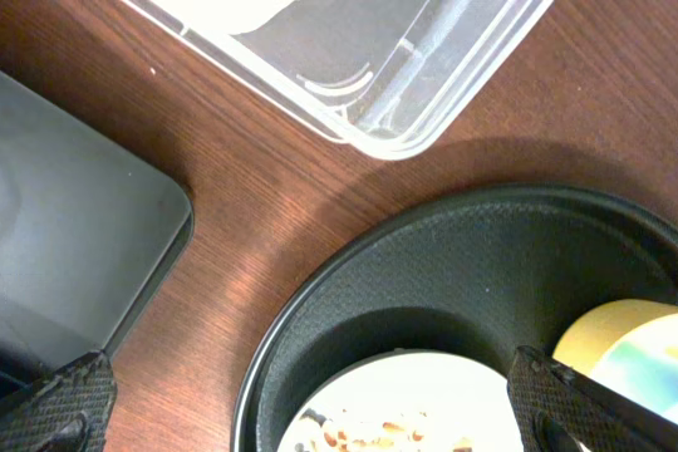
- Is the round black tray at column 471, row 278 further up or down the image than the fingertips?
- up
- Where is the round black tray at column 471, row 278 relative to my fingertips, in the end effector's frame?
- right 10.5 cm, then down 7.8 cm, then forward 15.9 cm
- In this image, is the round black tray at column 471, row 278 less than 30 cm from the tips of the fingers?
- yes
